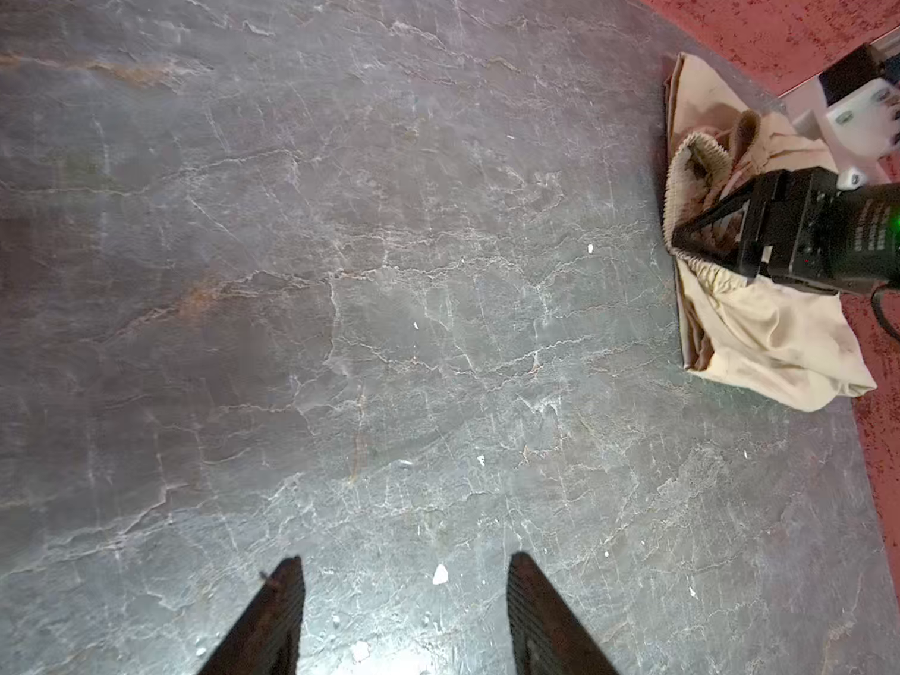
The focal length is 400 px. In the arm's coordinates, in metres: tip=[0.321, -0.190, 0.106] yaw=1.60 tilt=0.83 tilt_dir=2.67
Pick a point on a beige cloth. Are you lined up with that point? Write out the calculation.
Beige cloth: pixel (768, 337)
Spot straight below the gripper: (300, 520)
Offset right in the picture ~ 0.388 m
Offset up in the picture ~ 0.115 m
Picture right, in the arm's axes = (cos(yaw), sin(yaw)) = (cos(1.60), sin(1.60)) = (-0.029, 1.000)
Picture up, in the arm's axes = (-sin(yaw), cos(yaw)) = (-1.000, -0.029)
Move = offset right * picture right + offset up * picture up = 0.388 * (-0.029, 1.000) + 0.115 * (-1.000, -0.029) = (-0.126, 0.385) m
Target = tip + move = (0.321, -0.190) + (-0.126, 0.385) = (0.195, 0.195) m
Distance to move = sqrt((-0.126)**2 + 0.385**2) = 0.405 m
Lined up (within 0.02 m)? 0.405 >= 0.02, so no
